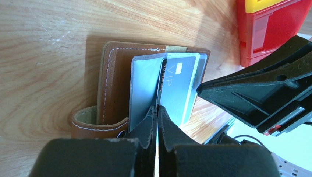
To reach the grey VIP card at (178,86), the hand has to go right.
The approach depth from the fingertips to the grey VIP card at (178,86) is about 24 millimeters.
